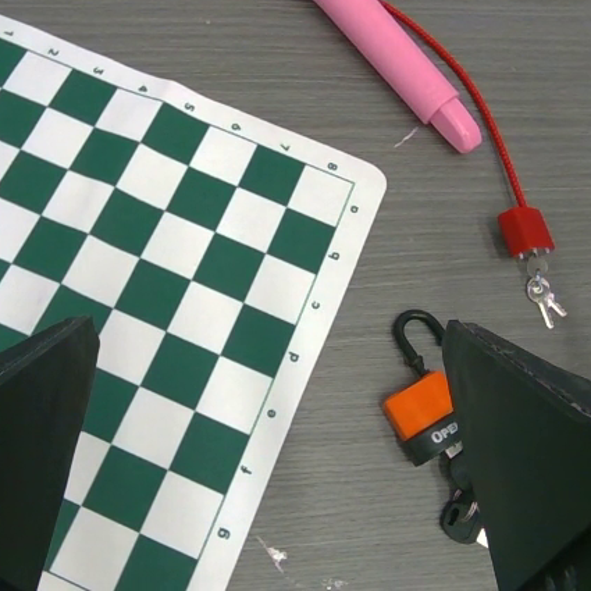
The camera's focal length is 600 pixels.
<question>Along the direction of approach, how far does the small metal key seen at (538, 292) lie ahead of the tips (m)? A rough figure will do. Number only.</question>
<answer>0.16</answer>
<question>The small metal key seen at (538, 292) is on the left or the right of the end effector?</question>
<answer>right</answer>
